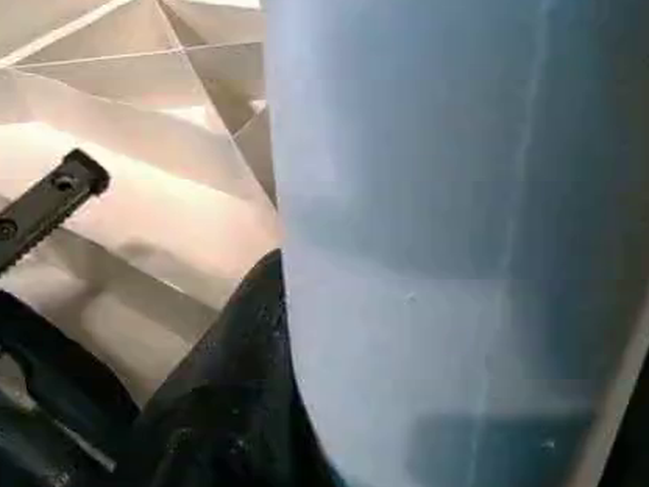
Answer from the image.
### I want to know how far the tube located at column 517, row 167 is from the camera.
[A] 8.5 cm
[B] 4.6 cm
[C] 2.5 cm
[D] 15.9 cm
B

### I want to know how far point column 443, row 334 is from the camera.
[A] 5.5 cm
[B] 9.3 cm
A

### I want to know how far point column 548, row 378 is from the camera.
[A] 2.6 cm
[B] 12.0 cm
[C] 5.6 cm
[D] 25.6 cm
C

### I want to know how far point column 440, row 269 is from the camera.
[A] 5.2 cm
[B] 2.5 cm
A

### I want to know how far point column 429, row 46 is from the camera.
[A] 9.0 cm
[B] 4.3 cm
B

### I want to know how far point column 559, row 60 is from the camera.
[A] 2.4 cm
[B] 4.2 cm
B

